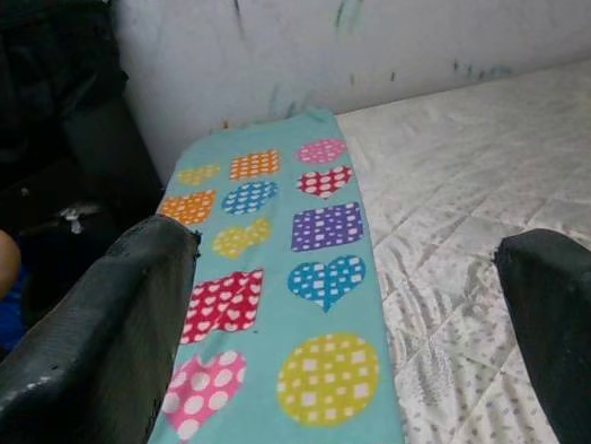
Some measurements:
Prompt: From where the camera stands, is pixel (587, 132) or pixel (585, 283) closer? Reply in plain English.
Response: Pixel (585, 283) sits closer.

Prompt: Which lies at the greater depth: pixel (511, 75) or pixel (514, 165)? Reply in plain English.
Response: Pixel (511, 75) is farther.

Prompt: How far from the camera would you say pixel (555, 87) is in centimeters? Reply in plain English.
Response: Around 113.7 centimetres.

